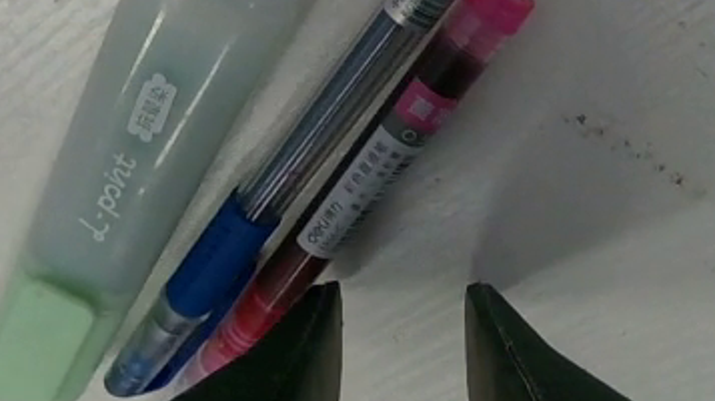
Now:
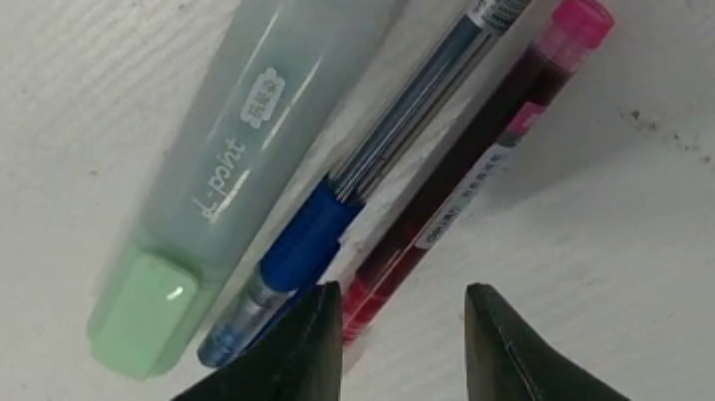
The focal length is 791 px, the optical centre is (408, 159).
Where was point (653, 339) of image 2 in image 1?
[604, 358]
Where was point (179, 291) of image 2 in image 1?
[74, 320]
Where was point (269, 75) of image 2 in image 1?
[156, 81]
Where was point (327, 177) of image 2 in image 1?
[235, 192]
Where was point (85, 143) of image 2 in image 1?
out of view
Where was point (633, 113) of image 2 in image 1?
[579, 117]
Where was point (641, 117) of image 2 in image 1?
[588, 122]
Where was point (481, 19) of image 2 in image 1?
[401, 14]
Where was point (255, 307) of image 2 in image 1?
[163, 334]
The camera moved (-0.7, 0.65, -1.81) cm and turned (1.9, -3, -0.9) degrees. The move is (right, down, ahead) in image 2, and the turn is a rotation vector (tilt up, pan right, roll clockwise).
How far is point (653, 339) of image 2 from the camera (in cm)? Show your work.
Match in image 1: (604, 358)
Lens distortion: small
With the camera's turn undone = (604, 358) rotated by (-1.9, 3, 0.9) degrees = (647, 393)
Disparity in y = 393 - 339 = 54 px
Pixels from centre = 393 - 159 = 234 px
Depth = (focal length * move down - pixels from centre * move ahead) / disparity = (791 * 0.65 - 234 * (-1.81)) / 54 = (514.15 - (-423.54)) / 54 = 937.69 / 54 = 17.4 cm
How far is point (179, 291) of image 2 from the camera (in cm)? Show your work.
Match in image 1: (74, 320)
Lens distortion: small
With the camera's turn undone = (74, 320) rotated by (-1.9, 3, 0.9) degrees = (117, 339)
Disparity in x = 117 - 179 = -62 px
Pixels from centre = 117 - 408 = -291 px
Depth = (focal length * move right - pixels from centre * move ahead) / disparity = (791 * (-0.7) - (-291) * (-1.81)) / (-62) = (-553.7 - 526.71) / (-62) = -1080.41 / (-62) = 17.4 cm
